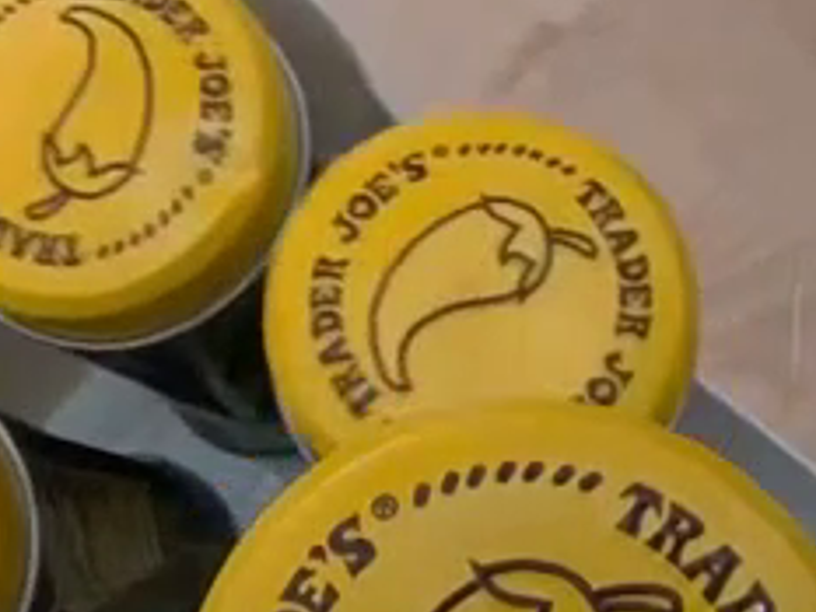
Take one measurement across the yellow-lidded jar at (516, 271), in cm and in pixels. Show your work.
Actual size ≈ 4.5 cm
Opposite edges: (268, 294), (686, 256)
Apparent size = √((686 - 268)² + (294 - 256)²) = 420 px
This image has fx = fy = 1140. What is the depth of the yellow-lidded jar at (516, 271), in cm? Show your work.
Distance = focal length · actual size / apparent size = 1140 · 4.5 / 420 = 12.2 cm
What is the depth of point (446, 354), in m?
0.120
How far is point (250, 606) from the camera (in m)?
0.078
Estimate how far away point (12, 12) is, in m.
0.135
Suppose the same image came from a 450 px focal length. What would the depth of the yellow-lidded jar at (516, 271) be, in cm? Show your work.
Distance = focal length · actual size / apparent size = 450 · 4.5 / 420 = 4.8 cm
